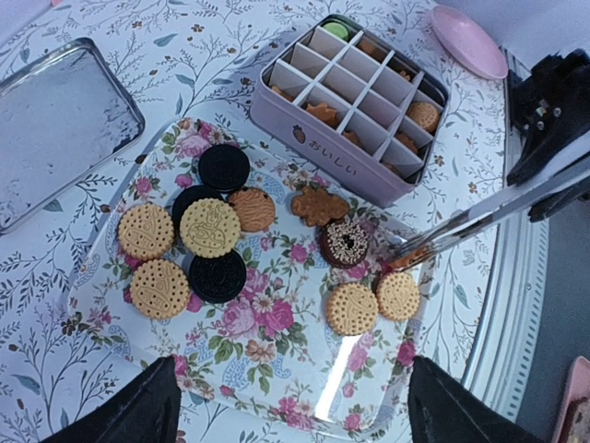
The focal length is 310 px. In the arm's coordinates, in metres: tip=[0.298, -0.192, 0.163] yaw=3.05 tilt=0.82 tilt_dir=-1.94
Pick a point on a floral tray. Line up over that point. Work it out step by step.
Floral tray: at (268, 361)
Where the gripper would land: (240, 343)
Offset right in the image: about 0.023 m
Offset up in the image: about -0.015 m
Image right, in the arm's axes = (cos(yaw), sin(yaw)) = (cos(3.05), sin(3.05)) = (-0.996, 0.091)
Image up, in the arm's axes = (-sin(yaw), cos(yaw)) = (-0.091, -0.996)
Move = offset right * image right + offset up * image up = 0.023 * (-0.996, 0.091) + (-0.015) * (-0.091, -0.996) = (-0.022, 0.017) m
New position = tip + move = (0.298, -0.192) + (-0.022, 0.017) = (0.276, -0.175) m
Length of the move = sqrt((-0.022)^2 + 0.017^2) = 0.028 m
Lined up before the move (within 0.02 m)? 0.028 >= 0.02, so no
